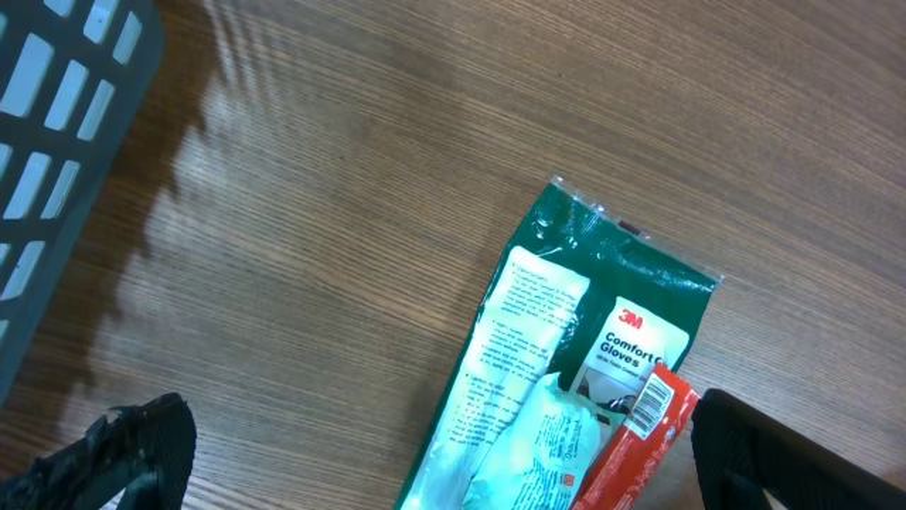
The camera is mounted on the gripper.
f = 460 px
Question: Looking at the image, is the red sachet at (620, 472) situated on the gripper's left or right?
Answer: right

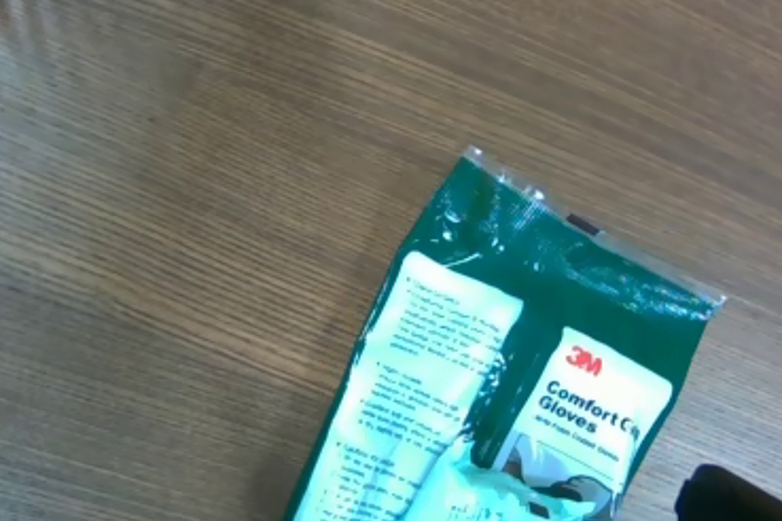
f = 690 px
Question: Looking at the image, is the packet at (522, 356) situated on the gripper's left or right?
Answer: right

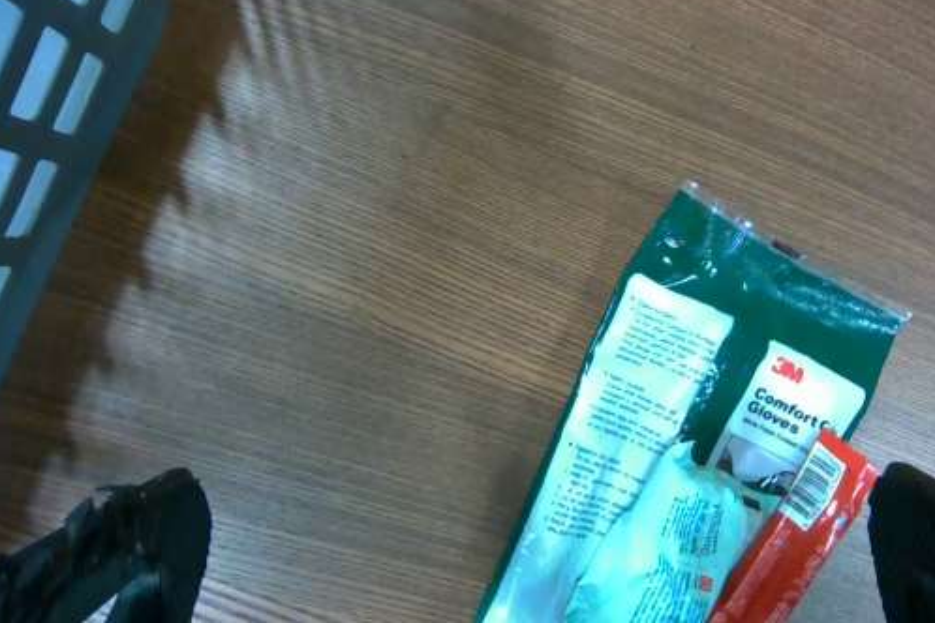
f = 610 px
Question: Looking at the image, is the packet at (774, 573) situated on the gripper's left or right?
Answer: right

